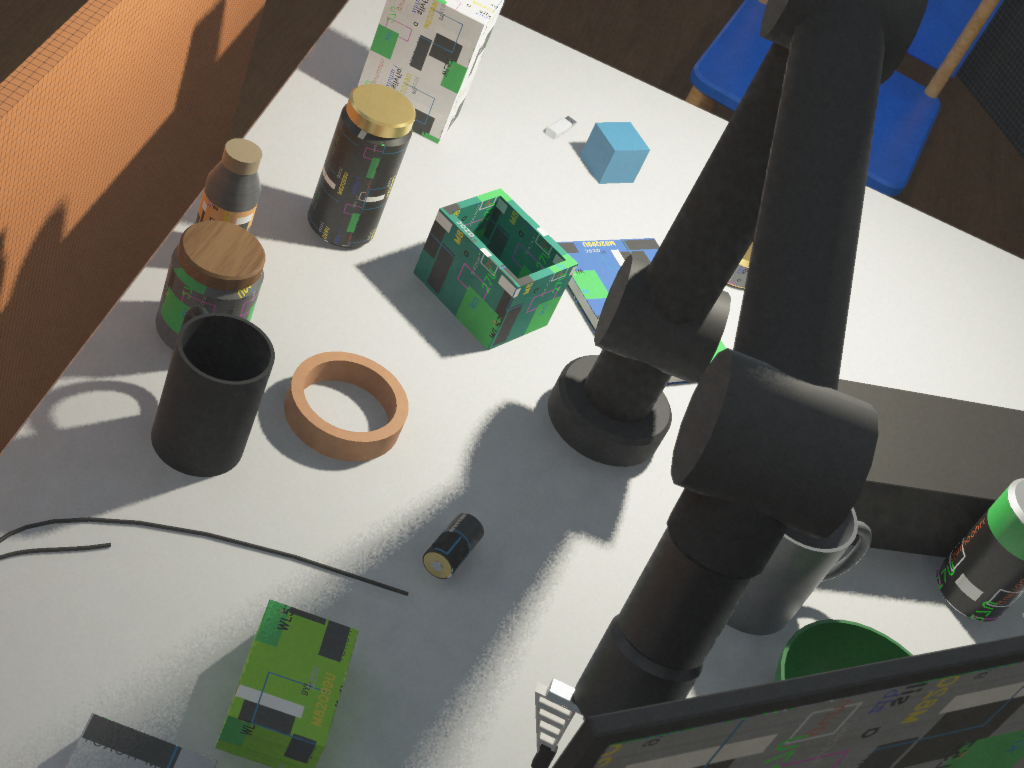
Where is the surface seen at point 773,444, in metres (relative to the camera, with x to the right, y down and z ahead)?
(0.136, 0.031, 0.805)

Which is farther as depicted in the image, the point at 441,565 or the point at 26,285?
the point at 26,285

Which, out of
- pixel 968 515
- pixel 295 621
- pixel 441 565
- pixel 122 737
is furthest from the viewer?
pixel 968 515

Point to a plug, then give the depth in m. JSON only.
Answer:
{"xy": [560, 127], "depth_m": 1.615}

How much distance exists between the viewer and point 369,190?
133.1 centimetres

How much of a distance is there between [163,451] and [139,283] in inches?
7.33

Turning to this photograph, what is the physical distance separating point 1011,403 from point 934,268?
0.648ft

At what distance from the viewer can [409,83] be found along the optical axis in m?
1.505

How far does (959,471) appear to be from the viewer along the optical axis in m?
1.326

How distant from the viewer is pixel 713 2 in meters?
4.025

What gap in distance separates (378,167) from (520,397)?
23.0 cm

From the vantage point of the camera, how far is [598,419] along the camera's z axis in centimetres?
128.8

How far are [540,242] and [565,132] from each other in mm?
296

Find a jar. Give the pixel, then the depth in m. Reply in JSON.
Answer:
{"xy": [361, 165], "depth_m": 1.311}

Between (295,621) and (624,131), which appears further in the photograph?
(624,131)

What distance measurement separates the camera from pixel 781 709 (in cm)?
57.7

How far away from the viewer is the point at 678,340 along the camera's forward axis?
1.218 meters

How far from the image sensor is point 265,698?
0.989m

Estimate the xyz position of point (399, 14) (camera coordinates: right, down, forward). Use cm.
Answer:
(-10.6, -34.9, 146.3)
